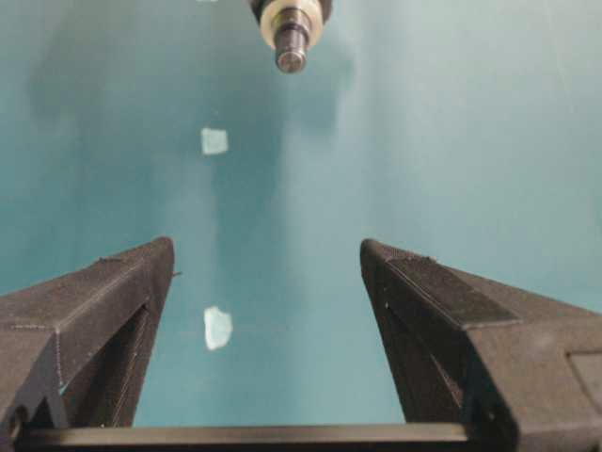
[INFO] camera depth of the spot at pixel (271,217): 288mm
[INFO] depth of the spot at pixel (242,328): 271mm
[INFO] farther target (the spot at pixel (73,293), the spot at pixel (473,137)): the spot at pixel (473,137)
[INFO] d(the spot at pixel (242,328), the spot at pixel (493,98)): 177mm
